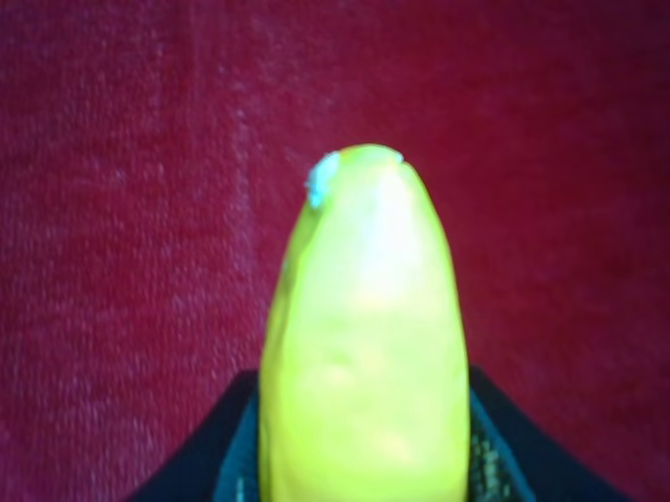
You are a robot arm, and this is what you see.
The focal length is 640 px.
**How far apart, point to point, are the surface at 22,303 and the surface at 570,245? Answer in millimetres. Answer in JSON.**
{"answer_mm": 195}

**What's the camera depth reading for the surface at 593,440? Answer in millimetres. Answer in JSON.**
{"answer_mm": 237}

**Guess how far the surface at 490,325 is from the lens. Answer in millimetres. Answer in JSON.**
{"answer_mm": 235}

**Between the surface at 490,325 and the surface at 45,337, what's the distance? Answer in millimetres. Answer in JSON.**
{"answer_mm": 153}

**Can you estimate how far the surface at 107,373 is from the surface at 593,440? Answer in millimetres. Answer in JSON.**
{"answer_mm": 174}

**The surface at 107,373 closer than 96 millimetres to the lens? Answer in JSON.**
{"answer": false}

